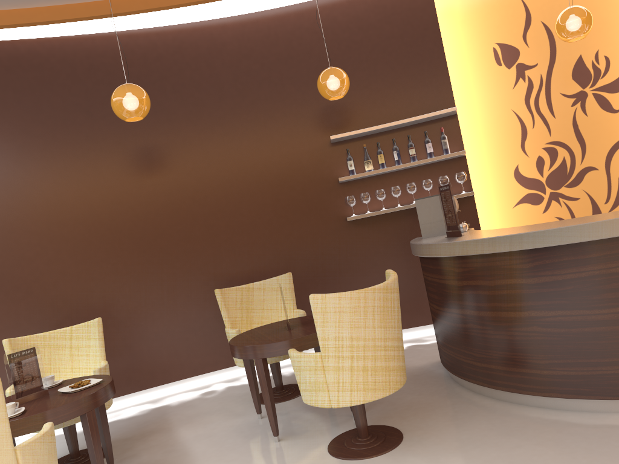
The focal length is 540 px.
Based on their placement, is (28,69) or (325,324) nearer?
(325,324)

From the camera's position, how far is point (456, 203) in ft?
14.7

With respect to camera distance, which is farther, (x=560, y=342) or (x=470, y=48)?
(x=470, y=48)

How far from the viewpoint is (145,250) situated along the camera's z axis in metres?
5.56

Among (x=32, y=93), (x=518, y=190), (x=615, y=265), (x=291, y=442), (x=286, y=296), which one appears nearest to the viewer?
(x=615, y=265)

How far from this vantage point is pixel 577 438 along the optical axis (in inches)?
112

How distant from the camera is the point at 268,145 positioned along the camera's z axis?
5.82m

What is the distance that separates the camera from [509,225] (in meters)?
6.22

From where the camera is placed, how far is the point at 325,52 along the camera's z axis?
5.82 metres

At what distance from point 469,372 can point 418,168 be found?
2582 mm

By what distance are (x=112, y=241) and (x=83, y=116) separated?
131cm

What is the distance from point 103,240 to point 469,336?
371 cm

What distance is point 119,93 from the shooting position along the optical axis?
13.4 ft

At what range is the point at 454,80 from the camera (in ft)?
20.8

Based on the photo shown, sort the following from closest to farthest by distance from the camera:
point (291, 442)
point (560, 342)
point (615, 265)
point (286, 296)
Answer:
point (615, 265) < point (560, 342) < point (291, 442) < point (286, 296)

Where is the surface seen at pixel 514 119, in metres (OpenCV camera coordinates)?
(2.33, -1.28, 6.09)

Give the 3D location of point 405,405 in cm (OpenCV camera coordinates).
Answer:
(69, 124, 382)

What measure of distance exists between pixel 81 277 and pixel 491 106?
484 cm

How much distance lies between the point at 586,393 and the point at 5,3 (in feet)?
18.7

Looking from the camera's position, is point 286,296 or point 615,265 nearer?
point 615,265

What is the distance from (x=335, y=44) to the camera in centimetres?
580

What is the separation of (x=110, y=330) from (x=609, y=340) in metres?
4.43

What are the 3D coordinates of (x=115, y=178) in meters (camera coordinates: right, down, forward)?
(-2.00, -0.55, 5.51)
